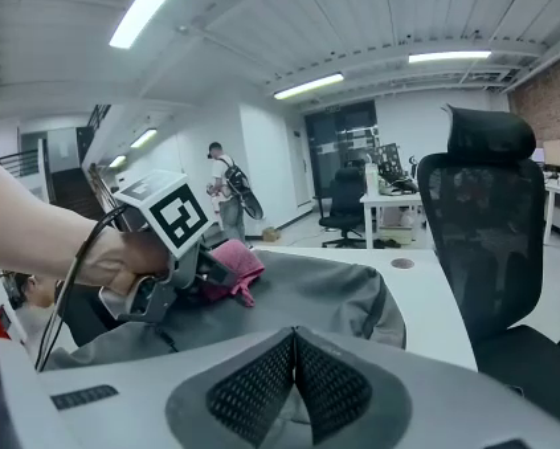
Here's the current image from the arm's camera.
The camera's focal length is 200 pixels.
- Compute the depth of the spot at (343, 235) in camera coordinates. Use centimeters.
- Around 235 cm.
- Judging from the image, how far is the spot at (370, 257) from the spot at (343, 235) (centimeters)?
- Around 192 cm.
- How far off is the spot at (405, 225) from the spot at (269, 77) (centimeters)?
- Around 328 cm.
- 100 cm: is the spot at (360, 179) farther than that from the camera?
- Yep.
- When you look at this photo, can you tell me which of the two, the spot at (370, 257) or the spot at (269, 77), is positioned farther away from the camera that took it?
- The spot at (269, 77).
